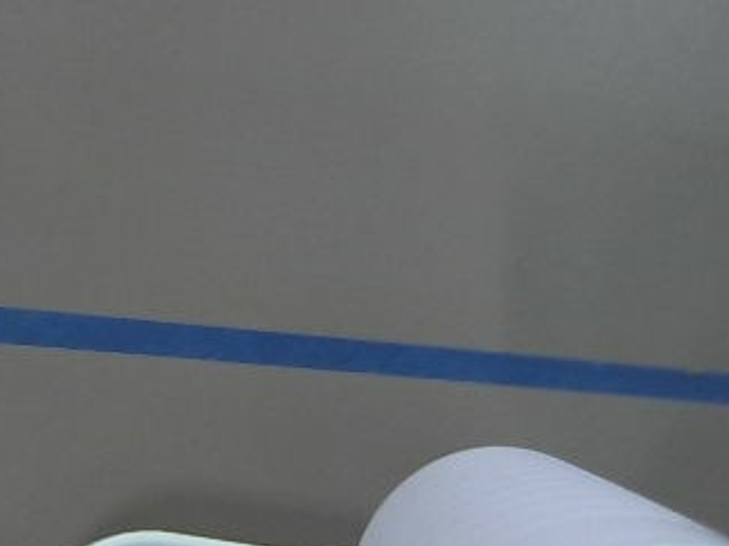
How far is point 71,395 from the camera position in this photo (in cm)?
29.2

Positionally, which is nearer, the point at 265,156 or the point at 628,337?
the point at 265,156

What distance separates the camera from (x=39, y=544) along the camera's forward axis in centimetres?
28.6

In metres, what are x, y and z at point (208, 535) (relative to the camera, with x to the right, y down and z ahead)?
(-0.044, 0.074, 0.300)

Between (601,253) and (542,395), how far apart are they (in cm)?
5.0

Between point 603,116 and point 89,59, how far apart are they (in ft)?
0.548

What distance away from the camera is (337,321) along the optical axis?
316 millimetres

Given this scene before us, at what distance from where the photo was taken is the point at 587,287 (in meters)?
0.342

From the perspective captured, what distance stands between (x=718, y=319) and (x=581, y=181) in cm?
6.5

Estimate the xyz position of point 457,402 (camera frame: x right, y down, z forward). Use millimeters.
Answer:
(28, 39, 326)

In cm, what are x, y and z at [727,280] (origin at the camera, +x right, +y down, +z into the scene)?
(12.0, 0.2, 35.7)

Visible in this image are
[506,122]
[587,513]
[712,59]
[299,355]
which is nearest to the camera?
[587,513]

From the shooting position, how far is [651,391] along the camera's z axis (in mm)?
346

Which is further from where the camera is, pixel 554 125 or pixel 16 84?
pixel 554 125

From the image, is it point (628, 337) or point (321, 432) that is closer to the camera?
point (321, 432)

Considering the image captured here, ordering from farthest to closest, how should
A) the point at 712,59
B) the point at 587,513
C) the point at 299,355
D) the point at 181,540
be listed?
the point at 712,59
the point at 299,355
the point at 181,540
the point at 587,513

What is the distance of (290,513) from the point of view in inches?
12.11

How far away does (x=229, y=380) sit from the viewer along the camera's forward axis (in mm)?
305

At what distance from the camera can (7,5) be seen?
0.965 ft

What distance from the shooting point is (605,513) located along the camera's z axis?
0.589 feet

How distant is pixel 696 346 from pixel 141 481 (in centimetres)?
18.2

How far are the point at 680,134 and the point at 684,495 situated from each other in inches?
4.61

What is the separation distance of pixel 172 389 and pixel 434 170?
10.5cm
